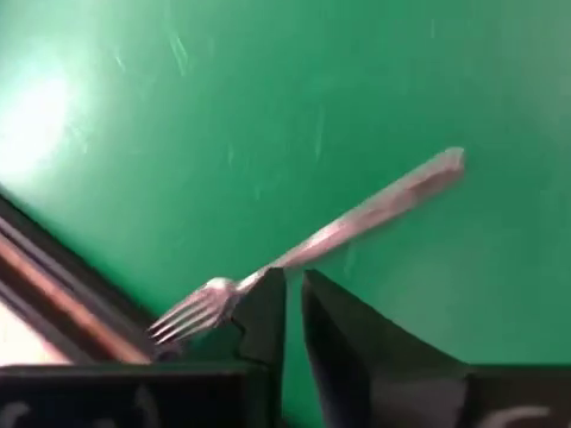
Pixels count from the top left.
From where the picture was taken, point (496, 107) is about 0.195 m away.
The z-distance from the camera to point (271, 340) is 0.066 m.
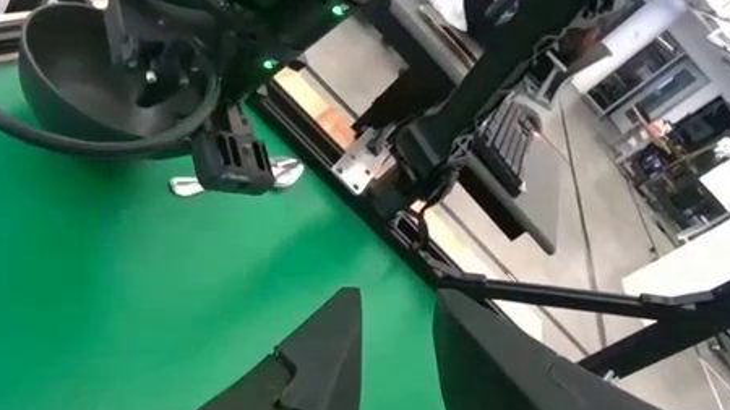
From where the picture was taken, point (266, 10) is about 0.308 m away.
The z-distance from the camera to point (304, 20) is 0.310 m.
